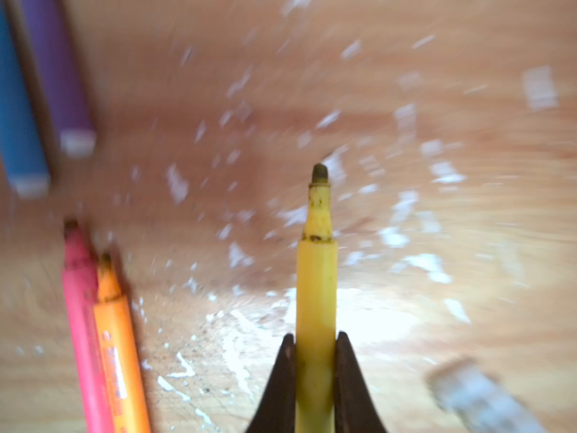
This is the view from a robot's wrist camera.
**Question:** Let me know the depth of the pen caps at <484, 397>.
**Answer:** About 156 mm.

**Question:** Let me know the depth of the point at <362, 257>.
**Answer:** About 160 mm.

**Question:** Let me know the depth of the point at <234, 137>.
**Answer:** About 156 mm.

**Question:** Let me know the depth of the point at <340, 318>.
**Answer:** About 162 mm.

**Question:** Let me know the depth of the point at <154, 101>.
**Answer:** About 155 mm.

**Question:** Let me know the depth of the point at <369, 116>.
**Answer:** About 156 mm.

